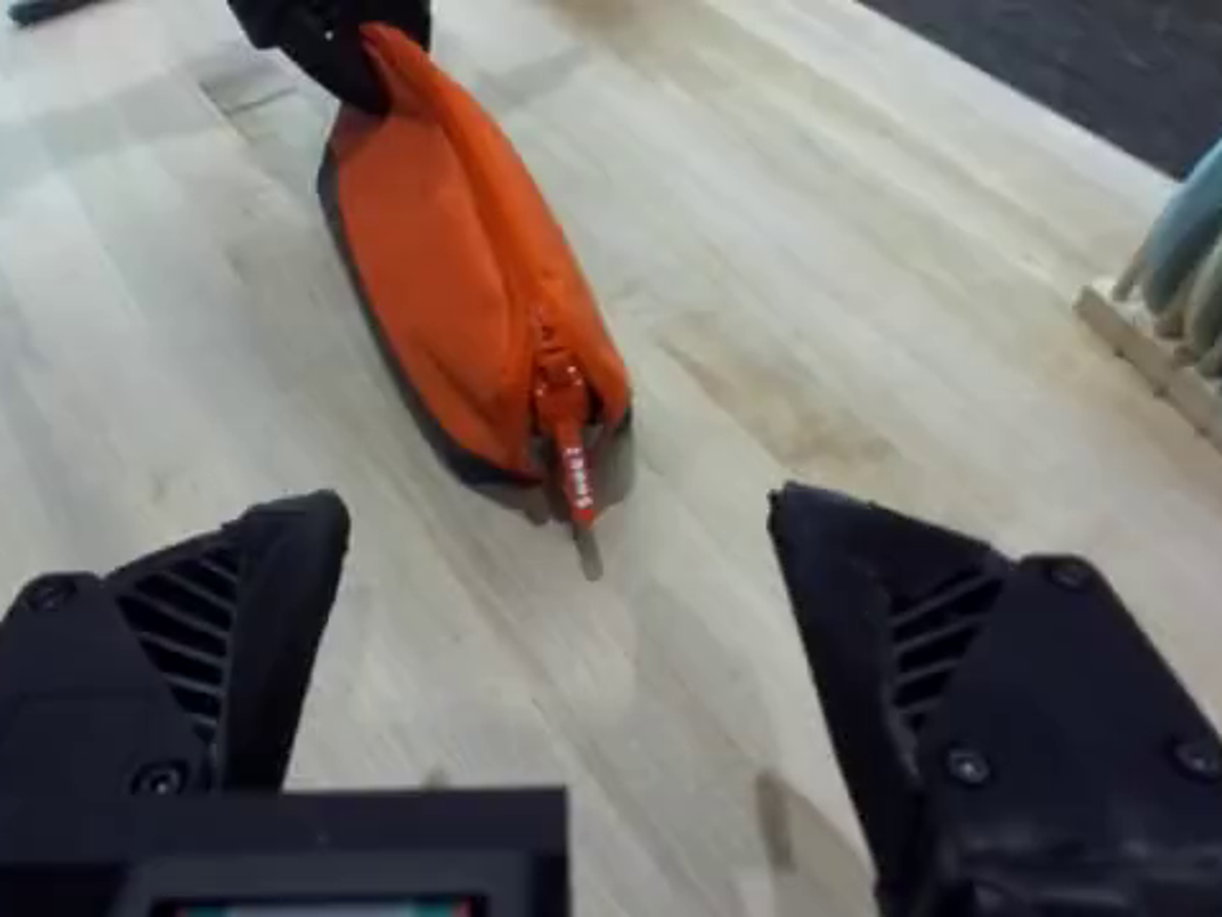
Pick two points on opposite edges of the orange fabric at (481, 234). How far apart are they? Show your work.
Physical span ≈ 8.2 cm
Edges: (369, 294), (544, 201)
Apparent span = √((544 − 369)² + (294 − 201)²) = 198 px
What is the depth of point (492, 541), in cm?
35.2
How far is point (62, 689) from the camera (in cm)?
12.3
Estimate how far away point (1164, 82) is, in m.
2.228
